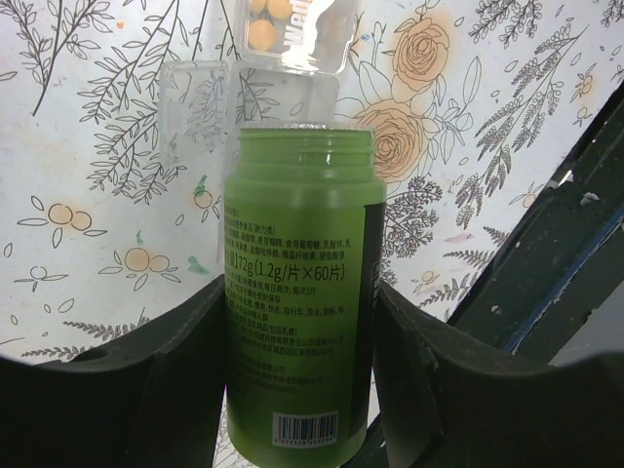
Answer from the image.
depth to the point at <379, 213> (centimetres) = 11
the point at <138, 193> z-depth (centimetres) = 16
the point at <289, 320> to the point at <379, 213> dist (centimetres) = 4
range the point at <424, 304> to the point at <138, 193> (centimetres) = 18
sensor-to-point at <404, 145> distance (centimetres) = 18
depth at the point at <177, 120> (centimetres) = 15
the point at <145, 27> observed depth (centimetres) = 13
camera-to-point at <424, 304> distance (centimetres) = 24
